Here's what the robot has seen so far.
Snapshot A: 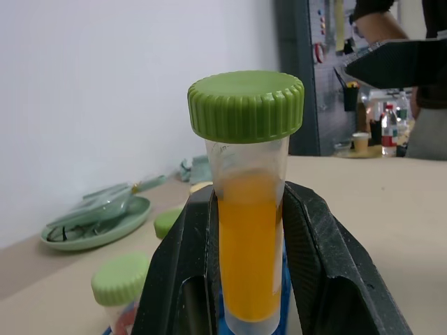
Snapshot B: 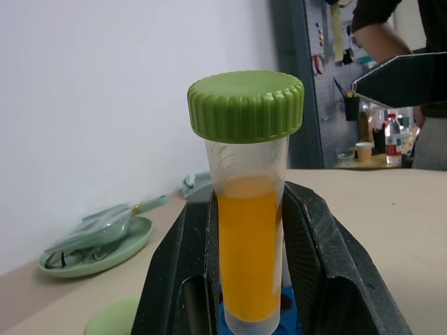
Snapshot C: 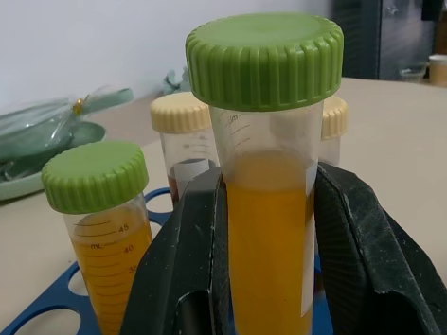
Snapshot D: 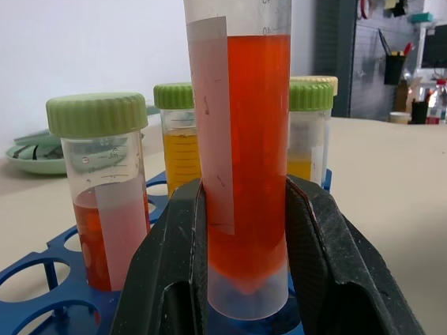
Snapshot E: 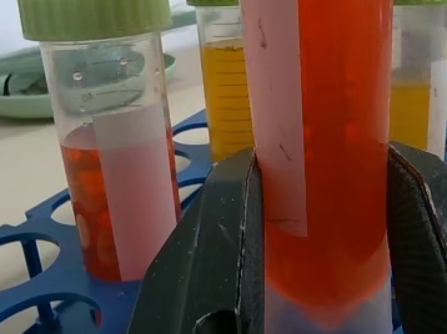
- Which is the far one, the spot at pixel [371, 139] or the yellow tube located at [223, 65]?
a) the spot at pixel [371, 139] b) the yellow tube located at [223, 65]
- b
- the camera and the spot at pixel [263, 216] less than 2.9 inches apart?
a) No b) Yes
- a
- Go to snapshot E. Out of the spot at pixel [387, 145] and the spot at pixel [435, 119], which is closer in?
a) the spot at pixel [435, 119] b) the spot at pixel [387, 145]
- b
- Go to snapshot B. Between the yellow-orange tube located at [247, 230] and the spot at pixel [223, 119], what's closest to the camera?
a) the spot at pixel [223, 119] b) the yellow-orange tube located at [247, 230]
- a
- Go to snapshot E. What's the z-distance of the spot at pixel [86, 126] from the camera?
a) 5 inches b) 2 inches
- a
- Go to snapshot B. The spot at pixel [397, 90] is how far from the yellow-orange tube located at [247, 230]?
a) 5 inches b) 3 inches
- a
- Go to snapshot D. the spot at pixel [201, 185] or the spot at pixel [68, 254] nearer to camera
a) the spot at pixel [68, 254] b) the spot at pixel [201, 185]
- b
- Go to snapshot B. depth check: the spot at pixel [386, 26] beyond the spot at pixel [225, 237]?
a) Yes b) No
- a
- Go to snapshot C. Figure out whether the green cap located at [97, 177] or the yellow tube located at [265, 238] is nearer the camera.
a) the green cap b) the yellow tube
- b
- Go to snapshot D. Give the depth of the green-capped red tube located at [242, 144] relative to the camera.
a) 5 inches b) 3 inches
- b
